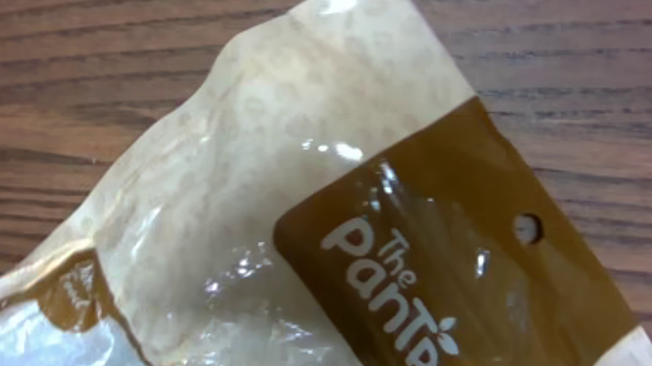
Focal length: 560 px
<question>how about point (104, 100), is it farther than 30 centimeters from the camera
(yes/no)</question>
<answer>no</answer>
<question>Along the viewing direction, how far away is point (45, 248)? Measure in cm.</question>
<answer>15 centimeters</answer>
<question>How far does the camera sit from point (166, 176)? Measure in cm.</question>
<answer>15 centimeters</answer>
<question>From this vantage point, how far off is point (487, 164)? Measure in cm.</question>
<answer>14 centimeters</answer>
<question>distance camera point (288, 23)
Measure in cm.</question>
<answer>15 centimeters</answer>
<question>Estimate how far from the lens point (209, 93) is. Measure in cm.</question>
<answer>15 centimeters</answer>
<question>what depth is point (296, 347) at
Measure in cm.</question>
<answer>14 centimeters</answer>
